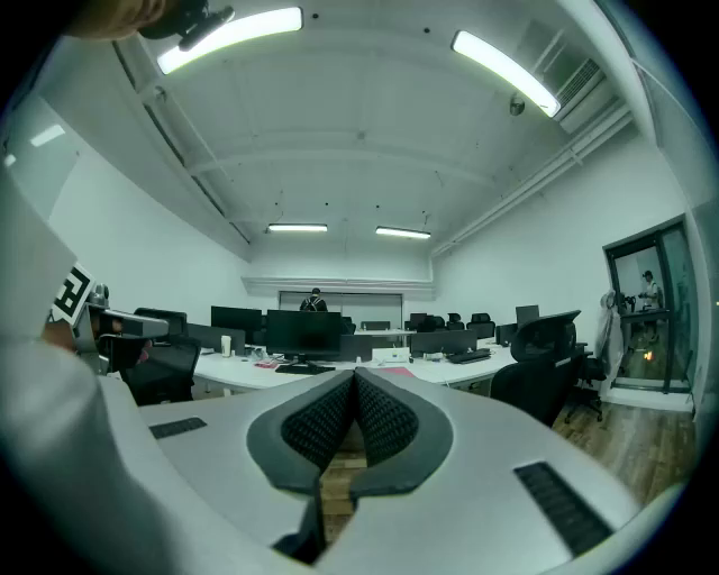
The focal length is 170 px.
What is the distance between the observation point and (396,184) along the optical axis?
2688 millimetres

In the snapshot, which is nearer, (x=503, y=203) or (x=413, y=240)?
(x=503, y=203)

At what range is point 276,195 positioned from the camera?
9.510 ft

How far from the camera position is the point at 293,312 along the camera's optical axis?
4.207ft

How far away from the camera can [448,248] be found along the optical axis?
403.0 cm

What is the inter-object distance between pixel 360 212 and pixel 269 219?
198.6 cm

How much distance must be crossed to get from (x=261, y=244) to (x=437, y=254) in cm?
476.8

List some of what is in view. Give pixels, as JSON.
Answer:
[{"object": "person", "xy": [312, 302]}]

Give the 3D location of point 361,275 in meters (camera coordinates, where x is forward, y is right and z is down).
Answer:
(4.443, 0.040, -0.235)

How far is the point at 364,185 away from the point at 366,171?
33.9 cm

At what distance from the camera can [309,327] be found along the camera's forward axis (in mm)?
1292

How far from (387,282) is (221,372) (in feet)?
11.97

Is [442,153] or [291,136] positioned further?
[442,153]

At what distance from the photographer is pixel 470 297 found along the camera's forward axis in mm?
3276

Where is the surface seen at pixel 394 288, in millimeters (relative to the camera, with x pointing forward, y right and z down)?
(4546, 959, 95)

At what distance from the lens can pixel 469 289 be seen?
3.33 meters

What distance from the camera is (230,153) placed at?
1.74 metres

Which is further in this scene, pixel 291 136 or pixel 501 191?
pixel 501 191
